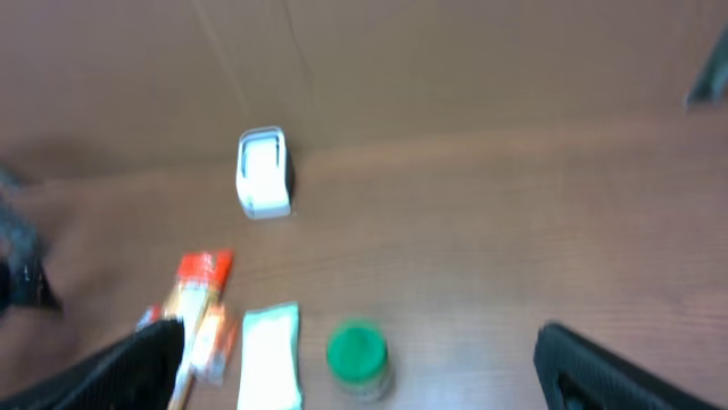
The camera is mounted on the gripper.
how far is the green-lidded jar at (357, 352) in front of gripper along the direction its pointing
roughly 0.221 m
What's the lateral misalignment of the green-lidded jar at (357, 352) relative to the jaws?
left: 0.005 m
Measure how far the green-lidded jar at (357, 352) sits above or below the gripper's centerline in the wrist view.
down: 0.237 m
